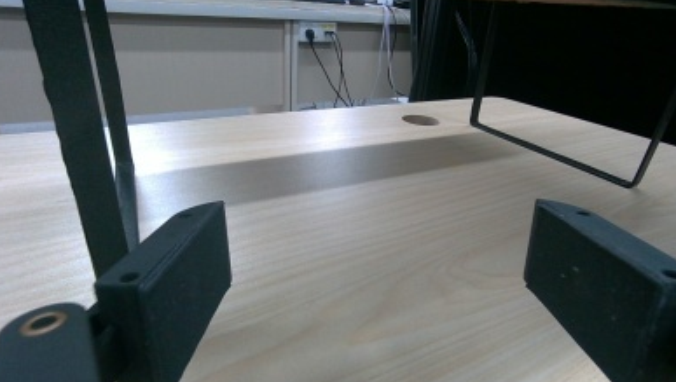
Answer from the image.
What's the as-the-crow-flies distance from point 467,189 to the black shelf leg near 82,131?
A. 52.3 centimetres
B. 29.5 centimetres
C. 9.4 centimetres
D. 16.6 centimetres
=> B. 29.5 centimetres
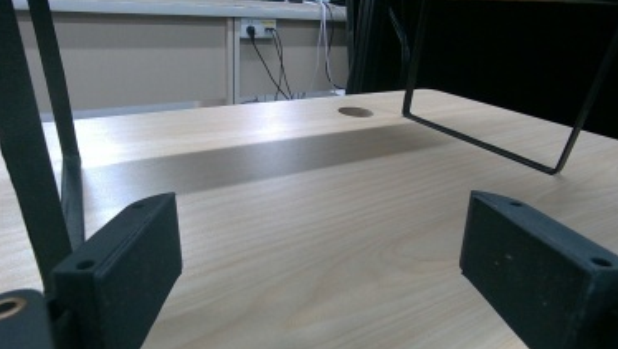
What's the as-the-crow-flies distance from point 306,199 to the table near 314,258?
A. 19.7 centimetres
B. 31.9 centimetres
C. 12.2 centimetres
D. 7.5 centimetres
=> D. 7.5 centimetres
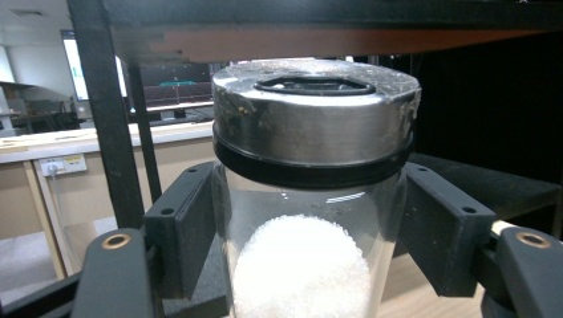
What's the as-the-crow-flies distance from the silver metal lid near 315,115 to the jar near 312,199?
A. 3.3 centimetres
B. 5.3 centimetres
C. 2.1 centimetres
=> C. 2.1 centimetres
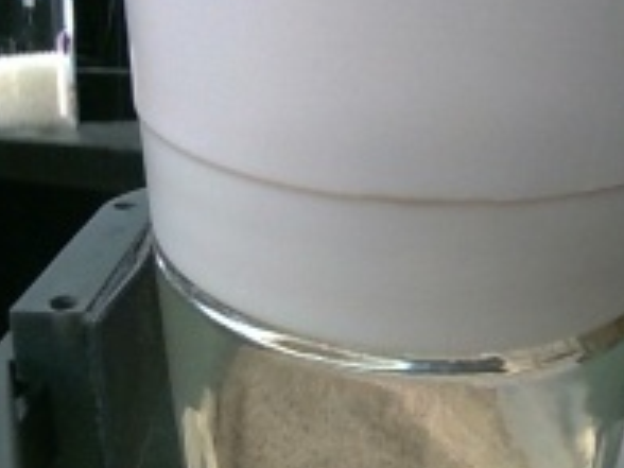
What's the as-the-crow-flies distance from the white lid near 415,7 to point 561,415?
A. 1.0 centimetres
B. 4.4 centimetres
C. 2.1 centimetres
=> B. 4.4 centimetres
